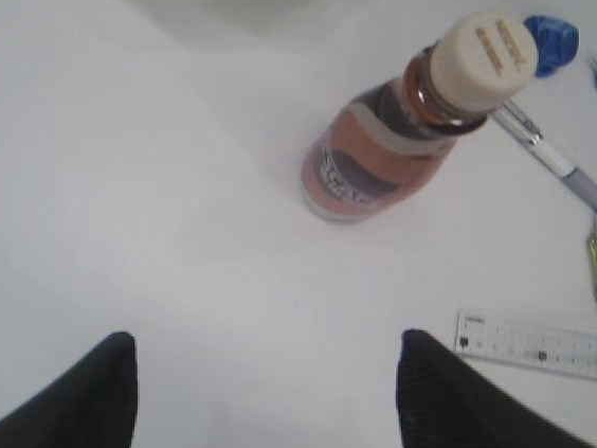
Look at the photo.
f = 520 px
Placing a thin print of this photo face down on a lightbox and looking down through the paper, which side would the bottle seen at <391, 138> appear on: right or left?
A. right
B. left
B

Which direction, left or right, do you sweep the bottle seen at <391, 138> to get it closer to the gripper, as the camera sees it?
A. left
B. right
A

